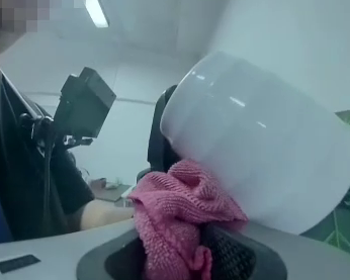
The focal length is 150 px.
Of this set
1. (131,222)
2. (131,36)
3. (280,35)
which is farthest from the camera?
(131,36)

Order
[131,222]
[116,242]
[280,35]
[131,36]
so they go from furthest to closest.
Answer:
1. [131,36]
2. [280,35]
3. [131,222]
4. [116,242]

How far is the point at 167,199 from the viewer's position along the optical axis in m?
0.085

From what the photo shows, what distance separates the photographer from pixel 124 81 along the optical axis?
260.0 centimetres

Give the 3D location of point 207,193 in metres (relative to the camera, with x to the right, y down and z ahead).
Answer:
(0.020, 0.033, 0.089)

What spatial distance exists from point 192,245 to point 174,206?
28mm

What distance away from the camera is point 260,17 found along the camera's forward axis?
0.569 m

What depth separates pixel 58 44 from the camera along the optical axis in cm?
269.5

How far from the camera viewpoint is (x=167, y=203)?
8.3 cm

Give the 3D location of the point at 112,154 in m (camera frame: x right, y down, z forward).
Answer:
(-1.061, 0.239, 2.502)

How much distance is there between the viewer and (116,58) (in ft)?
8.656

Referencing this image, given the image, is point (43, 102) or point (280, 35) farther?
point (43, 102)

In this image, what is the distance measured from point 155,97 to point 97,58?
146.6cm

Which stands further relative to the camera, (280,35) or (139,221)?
(280,35)

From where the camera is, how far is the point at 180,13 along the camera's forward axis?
1741mm

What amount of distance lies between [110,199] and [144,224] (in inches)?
75.81

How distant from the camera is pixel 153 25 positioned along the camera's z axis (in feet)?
6.843

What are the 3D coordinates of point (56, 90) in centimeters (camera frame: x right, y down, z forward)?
(-244.1, -101.4, 262.8)

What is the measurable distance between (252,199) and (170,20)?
8.392 ft

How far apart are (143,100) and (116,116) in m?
0.537

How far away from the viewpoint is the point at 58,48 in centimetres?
268.6

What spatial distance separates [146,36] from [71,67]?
1.689 m

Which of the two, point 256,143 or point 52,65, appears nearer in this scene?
point 256,143
